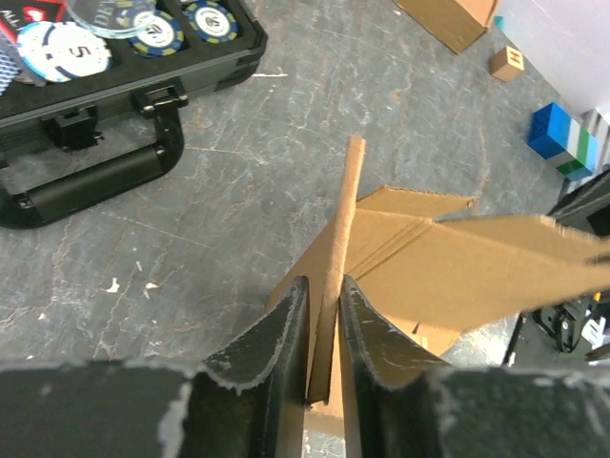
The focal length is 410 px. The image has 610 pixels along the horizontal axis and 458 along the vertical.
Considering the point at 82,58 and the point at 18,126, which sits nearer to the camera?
the point at 18,126

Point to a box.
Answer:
(451, 266)

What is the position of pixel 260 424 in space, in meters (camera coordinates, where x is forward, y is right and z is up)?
(0.049, -0.005, -0.023)

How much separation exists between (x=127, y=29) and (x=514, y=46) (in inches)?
22.39

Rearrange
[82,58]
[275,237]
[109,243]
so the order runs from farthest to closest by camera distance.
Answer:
1. [275,237]
2. [109,243]
3. [82,58]

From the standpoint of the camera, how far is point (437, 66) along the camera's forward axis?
51.2 centimetres

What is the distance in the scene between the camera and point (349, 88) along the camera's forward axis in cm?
44.3

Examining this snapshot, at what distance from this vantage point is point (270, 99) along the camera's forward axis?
399mm

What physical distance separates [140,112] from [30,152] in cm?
7.7

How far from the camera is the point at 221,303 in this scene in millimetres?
332

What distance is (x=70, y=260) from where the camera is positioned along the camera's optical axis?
298 mm

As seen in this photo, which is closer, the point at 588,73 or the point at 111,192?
the point at 111,192

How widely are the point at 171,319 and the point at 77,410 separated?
0.30m

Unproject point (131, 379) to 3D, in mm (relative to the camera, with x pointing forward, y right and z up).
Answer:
(33, -14, -12)

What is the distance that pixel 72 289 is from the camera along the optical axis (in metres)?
0.29

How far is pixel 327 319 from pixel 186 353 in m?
0.23

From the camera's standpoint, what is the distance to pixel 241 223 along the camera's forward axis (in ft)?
1.17

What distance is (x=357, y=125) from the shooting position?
434 mm
